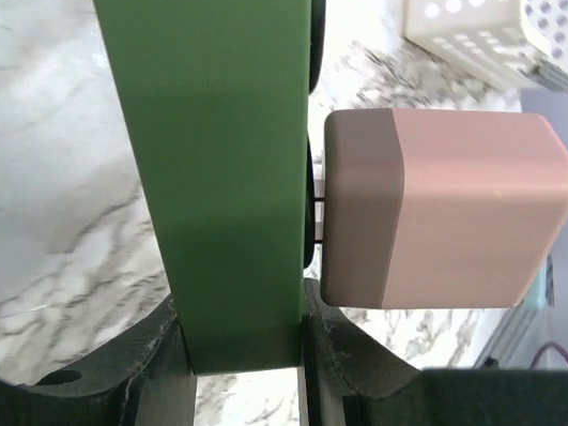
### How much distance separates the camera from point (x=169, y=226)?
Approximately 8.7 cm

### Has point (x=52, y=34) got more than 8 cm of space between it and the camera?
Yes

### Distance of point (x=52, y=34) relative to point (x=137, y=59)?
Approximately 13.0 cm

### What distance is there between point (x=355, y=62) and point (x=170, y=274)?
Approximately 24.9 cm

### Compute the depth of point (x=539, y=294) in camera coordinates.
Approximately 50.8 cm

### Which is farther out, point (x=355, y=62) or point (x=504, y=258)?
Point (x=355, y=62)

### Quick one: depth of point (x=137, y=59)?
Approximately 6.7 cm

